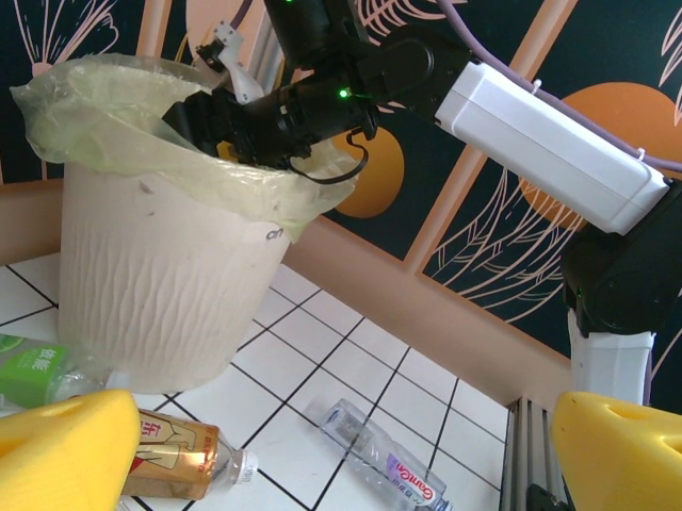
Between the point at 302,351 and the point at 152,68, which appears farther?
the point at 302,351

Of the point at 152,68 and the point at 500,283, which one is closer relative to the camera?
the point at 152,68

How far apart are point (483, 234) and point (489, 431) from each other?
1.072 ft

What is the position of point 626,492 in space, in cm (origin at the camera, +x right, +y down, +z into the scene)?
(4.9, 4.0, 7.2)

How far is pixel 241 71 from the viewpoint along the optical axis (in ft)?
1.29

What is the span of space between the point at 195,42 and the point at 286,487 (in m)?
0.64

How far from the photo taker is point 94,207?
37.2cm

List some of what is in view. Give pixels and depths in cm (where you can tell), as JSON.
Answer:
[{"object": "green-labelled bottle", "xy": [32, 367], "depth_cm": 38.9}, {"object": "amber bottle", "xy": [176, 459], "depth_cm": 36.4}, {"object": "clear red-labelled bottle", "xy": [389, 468]}, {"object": "bin", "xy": [150, 277], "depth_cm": 39.2}]

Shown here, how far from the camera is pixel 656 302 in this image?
1.080 ft

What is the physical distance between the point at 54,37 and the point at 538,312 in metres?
0.80

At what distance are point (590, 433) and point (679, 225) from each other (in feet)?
1.02

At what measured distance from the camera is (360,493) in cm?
47.6

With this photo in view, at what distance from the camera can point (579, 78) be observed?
625 mm

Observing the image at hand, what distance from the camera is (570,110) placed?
341 millimetres

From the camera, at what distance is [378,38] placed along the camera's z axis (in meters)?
0.72

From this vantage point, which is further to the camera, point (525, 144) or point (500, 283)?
point (500, 283)

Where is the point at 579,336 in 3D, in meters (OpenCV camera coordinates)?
(0.219, 0.072, 0.382)

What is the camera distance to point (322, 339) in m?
0.69
